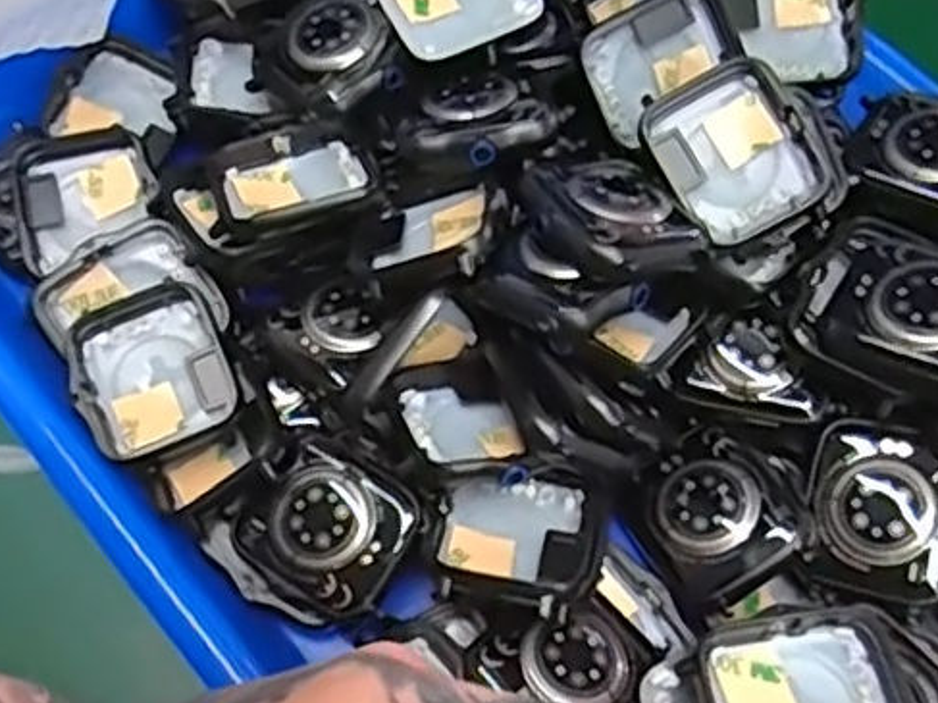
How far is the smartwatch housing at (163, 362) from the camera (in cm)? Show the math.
Edge pixels: (73, 404), (222, 343)
Real span ≈ 4.1 cm
Span in pixels = √((222 − 73)² + (404 − 343)²) = 161 px
Focal length ≈ 1070 px
Depth = focal length × real span ÷ span in pixels = 1070 × 4.1 ÷ 161 = 27.2 cm
